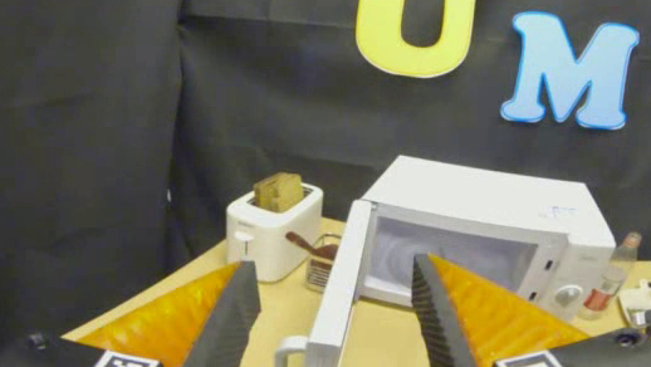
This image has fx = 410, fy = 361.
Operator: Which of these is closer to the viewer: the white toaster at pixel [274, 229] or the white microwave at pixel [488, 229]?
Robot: The white microwave.
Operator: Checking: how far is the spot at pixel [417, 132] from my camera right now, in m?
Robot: 1.025 m.
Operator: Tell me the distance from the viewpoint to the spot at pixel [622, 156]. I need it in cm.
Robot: 89.1 cm.
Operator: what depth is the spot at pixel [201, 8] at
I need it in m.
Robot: 1.006 m.
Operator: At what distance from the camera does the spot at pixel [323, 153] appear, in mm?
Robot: 1076 mm.
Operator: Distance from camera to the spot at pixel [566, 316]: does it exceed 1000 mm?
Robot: No.
